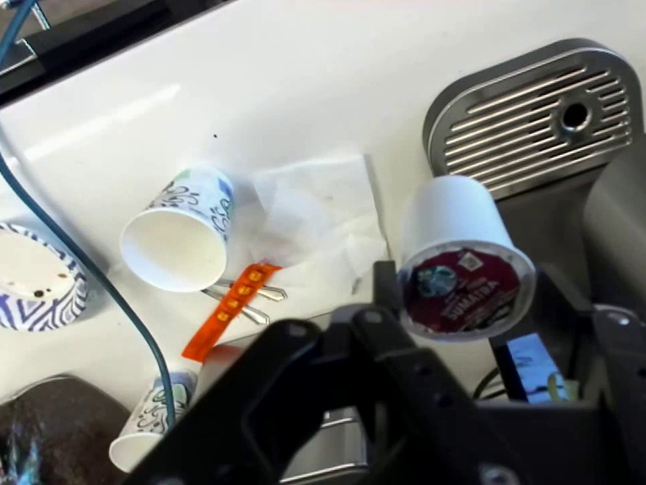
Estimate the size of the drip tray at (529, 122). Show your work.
Actual size ≈ 19.7 cm
Edge pixels: (427, 154), (638, 83)
Apparent size = √((638 − 427)² + (154 − 83)²) = 223 px
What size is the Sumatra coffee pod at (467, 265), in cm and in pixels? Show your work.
Actual size ≈ 6.2 cm
Edge pixels: (467, 178), (467, 339)
Apparent size = 339 − 178 = 161 px
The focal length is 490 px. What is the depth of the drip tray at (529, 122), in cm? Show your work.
Distance = focal length × actual size ÷ apparent size = 490 × 19.7 ÷ 223 = 43.3 cm
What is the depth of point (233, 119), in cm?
48.1
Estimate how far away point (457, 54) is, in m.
0.459
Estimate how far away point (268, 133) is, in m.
0.491
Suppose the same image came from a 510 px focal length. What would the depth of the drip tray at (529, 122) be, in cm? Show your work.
Distance = focal length × actual size ÷ apparent size = 510 × 19.7 ÷ 223 = 45.1 cm
